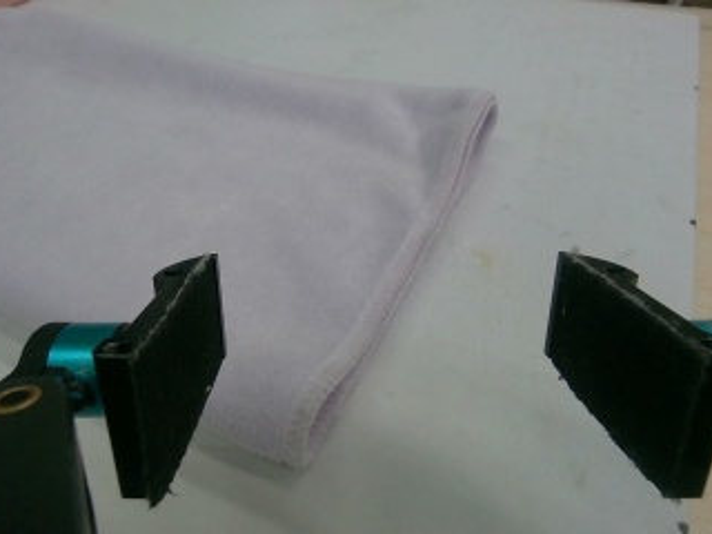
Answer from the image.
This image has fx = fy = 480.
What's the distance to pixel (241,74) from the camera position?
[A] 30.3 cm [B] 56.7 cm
A
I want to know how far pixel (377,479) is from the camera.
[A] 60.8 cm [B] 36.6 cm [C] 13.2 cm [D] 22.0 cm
C
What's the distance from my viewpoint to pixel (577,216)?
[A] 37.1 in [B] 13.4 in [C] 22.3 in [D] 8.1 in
D
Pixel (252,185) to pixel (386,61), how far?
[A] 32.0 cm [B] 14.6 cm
B
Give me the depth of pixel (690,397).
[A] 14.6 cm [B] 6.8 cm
B
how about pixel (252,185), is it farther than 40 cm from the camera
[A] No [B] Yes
A
